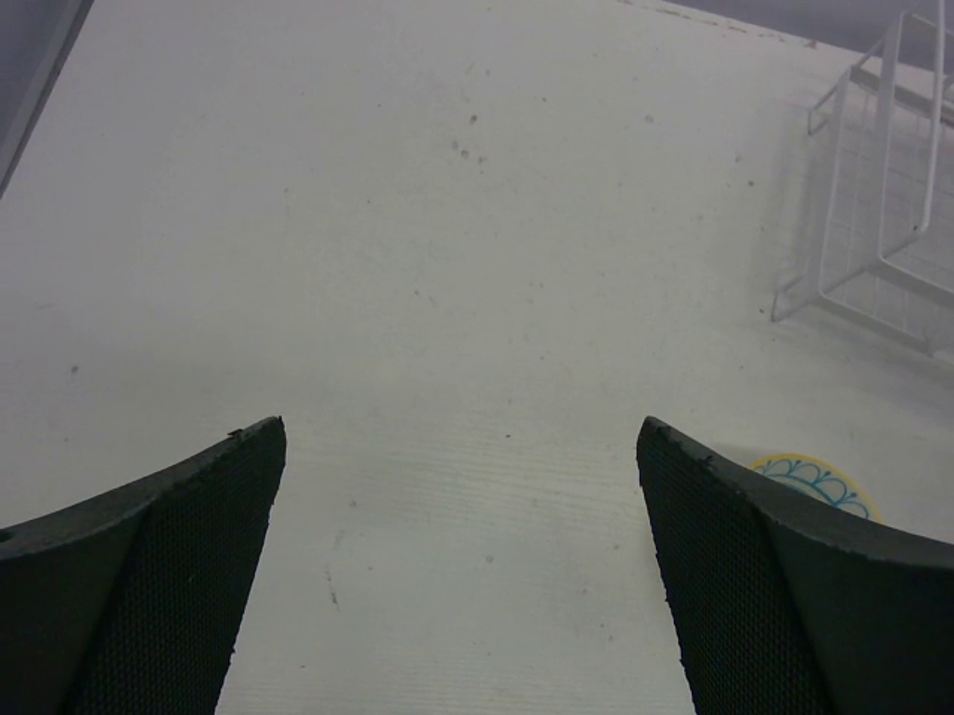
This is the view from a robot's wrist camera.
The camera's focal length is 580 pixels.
Query: How far is the leaf-patterned bowl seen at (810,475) from the end of the gripper fingers, in centimetres?
Result: 32.6
